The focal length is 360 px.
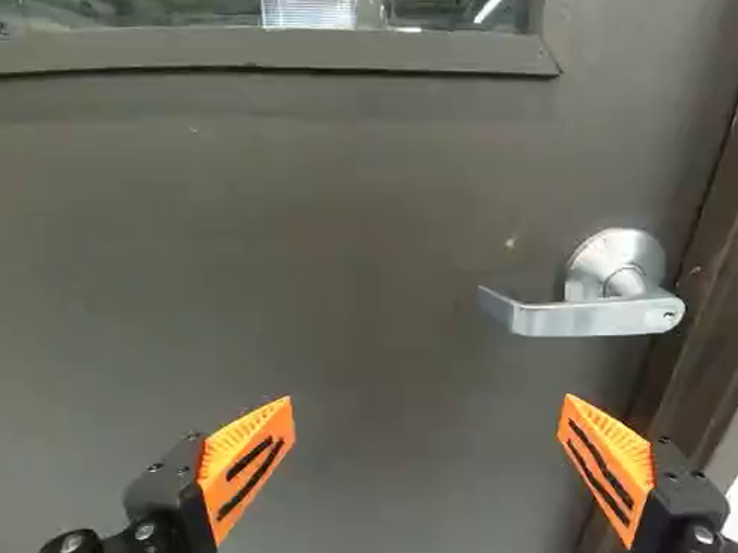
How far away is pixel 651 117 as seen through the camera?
0.801 feet

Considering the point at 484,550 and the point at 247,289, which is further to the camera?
the point at 484,550

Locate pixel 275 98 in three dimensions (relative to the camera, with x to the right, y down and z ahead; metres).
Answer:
(-0.058, -0.113, 0.258)

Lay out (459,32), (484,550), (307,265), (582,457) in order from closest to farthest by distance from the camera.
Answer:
(582,457) < (459,32) < (307,265) < (484,550)

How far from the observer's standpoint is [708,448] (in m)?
0.245

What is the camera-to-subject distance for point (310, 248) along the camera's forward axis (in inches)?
11.42

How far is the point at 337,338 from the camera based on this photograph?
1.032ft

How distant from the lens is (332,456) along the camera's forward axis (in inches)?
14.15

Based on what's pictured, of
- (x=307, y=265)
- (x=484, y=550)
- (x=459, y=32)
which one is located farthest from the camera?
(x=484, y=550)

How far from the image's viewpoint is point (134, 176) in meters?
0.280

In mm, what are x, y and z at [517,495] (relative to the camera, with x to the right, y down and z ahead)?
(175, 259, 375)

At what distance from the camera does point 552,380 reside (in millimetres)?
320

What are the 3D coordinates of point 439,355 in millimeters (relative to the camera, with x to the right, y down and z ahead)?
(64, 72, 316)

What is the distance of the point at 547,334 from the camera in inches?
9.12

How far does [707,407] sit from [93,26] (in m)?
0.511

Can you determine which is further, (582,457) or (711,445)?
(711,445)

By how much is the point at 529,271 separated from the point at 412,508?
0.306 metres

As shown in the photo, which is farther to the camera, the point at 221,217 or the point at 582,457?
the point at 221,217

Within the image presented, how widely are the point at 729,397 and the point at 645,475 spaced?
0.230m

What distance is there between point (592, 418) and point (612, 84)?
0.750 feet

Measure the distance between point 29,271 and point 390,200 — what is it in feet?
0.925

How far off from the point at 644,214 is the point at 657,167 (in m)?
0.034

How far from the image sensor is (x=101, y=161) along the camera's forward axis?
0.913 ft
